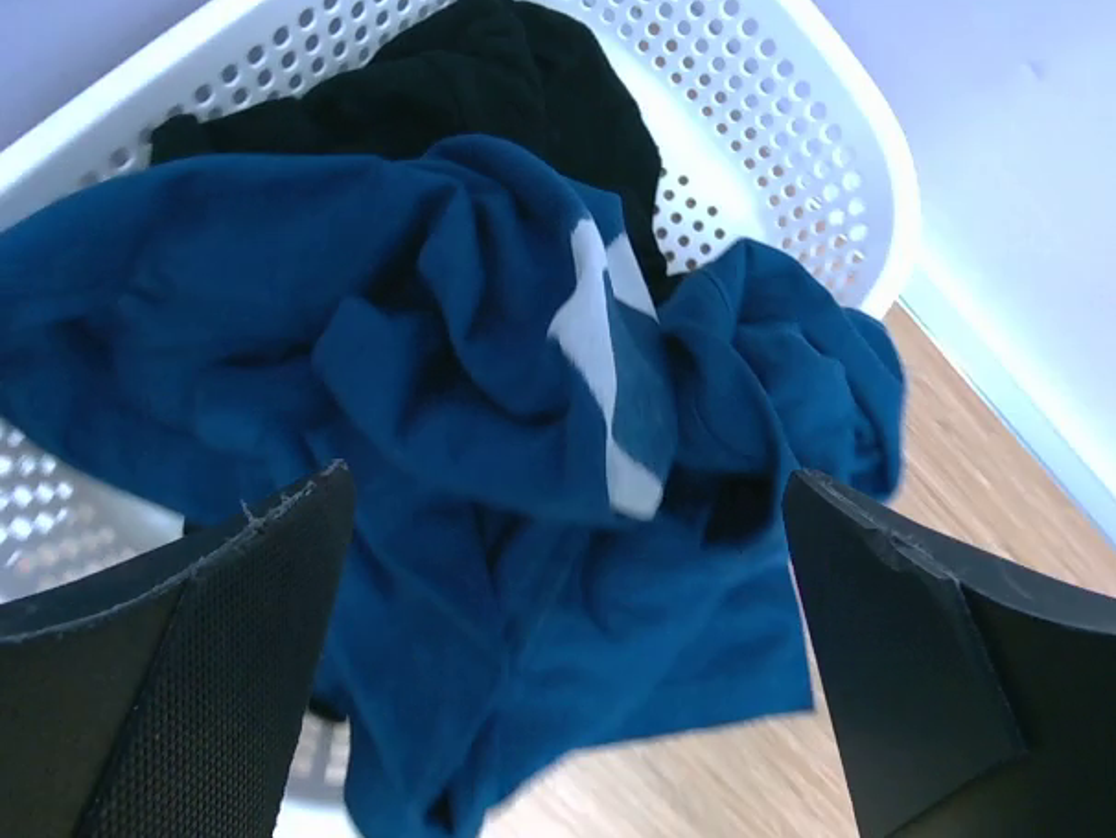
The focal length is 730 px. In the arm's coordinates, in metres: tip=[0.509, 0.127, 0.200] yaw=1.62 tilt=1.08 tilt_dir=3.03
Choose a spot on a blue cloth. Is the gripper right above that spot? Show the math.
Blue cloth: pixel (571, 452)
Going straight down, the gripper lands at: (540, 494)
Gap right in the image ~ 0.007 m
Gap up in the image ~ 0.011 m
Image right, in the arm's axes = (cos(yaw), sin(yaw)) = (cos(1.62), sin(1.62)) = (-0.049, 0.999)
Image up, in the arm's axes = (-sin(yaw), cos(yaw)) = (-0.999, -0.049)
Move = gap right * image right + gap up * image up = 0.007 * (-0.049, 0.999) + 0.011 * (-0.999, -0.049) = (-0.011, 0.006) m
Goal = tip + move = (0.509, 0.127) + (-0.011, 0.006) = (0.498, 0.133) m
Length of the move = sqrt((-0.011)**2 + 0.006**2) = 0.013 m
Lined up (within 0.02 m)? 0.013 < 0.02, so yes
